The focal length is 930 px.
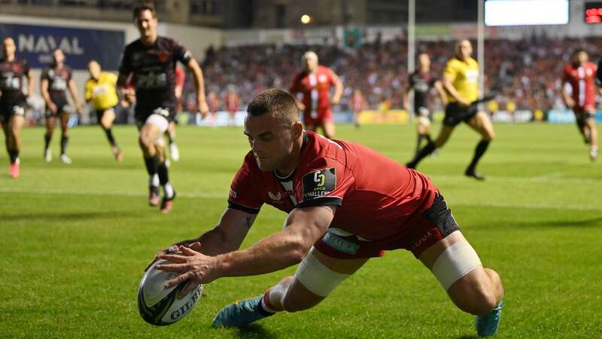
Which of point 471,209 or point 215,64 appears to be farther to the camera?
point 215,64

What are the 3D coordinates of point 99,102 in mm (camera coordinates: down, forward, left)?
(-1654, 23188, 5000)

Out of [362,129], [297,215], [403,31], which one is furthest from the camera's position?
[403,31]

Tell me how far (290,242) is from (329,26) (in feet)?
223

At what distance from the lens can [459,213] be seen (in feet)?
38.9

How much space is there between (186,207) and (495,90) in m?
48.3

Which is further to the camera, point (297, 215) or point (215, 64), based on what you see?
point (215, 64)

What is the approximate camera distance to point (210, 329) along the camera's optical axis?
576 cm

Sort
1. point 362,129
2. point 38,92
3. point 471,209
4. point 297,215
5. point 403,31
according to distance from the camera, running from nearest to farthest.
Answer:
point 297,215, point 471,209, point 362,129, point 38,92, point 403,31

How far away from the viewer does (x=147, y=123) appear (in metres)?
12.1

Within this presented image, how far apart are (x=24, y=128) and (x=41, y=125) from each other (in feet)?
12.3

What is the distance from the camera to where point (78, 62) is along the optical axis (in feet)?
182

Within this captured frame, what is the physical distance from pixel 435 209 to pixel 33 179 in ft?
43.0

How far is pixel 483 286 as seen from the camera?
5.12 m

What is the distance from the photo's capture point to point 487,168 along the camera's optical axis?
19.6 meters

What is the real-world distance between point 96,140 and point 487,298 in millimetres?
29705

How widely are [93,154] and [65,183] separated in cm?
870

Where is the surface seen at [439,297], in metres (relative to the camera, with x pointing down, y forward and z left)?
(0.93, 6.81, -1.01)

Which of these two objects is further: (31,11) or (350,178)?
(31,11)

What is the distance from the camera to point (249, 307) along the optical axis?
5.69 m

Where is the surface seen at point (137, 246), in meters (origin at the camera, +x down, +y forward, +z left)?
(0.75, 9.12, 1.60)

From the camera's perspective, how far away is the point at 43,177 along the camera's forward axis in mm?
17469

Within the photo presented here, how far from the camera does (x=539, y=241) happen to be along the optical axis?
952 cm
